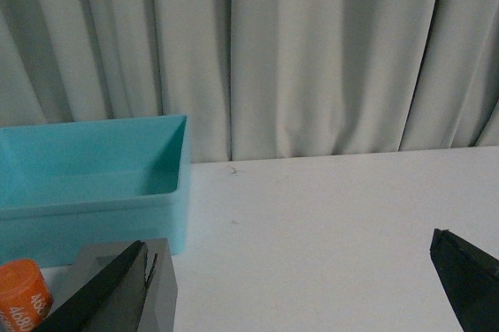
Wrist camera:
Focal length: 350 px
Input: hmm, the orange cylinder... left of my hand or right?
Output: left
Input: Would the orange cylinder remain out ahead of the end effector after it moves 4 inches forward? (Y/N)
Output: Y
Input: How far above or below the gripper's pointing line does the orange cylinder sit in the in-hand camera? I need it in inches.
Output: 7.3 down
